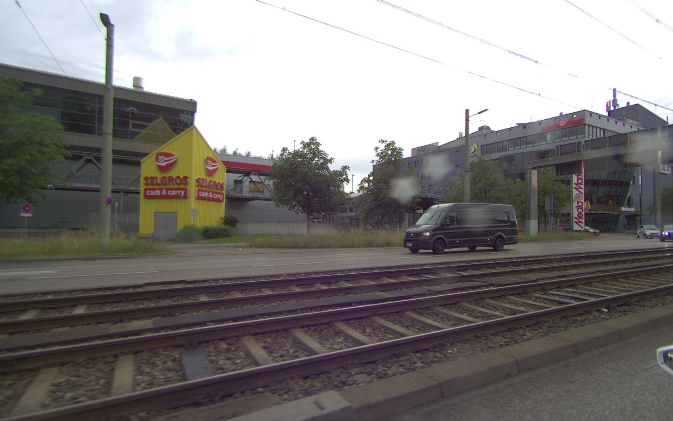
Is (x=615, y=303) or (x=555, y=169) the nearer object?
(x=615, y=303)

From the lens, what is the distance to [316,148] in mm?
24193

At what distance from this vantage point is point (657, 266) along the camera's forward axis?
10.8 metres

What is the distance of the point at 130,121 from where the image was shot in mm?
38140

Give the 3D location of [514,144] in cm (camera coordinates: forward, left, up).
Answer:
(7232, -3674, 1389)

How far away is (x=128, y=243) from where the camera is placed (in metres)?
17.3

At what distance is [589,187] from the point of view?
65955 millimetres

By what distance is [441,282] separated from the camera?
7.94 metres

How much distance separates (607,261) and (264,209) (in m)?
44.0

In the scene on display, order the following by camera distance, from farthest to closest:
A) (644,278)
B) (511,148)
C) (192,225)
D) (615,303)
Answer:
(511,148), (192,225), (644,278), (615,303)

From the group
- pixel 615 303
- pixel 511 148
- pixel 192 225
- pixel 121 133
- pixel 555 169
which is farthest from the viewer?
pixel 511 148

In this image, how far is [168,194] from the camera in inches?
1124

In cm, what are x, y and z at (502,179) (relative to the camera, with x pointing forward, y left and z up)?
(3408, -1610, 320)

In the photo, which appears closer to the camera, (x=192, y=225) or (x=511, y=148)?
(x=192, y=225)

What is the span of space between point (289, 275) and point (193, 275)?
8.05 feet

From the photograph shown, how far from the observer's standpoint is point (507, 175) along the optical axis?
111 ft

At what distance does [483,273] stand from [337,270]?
3842mm

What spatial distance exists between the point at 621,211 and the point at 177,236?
82483 mm

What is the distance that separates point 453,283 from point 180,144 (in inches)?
1071

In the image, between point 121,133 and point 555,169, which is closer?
point 555,169

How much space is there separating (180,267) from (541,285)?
33.0 feet

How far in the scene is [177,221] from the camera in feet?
93.1

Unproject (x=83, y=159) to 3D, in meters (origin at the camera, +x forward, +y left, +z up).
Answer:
(39.31, 29.14, 5.89)
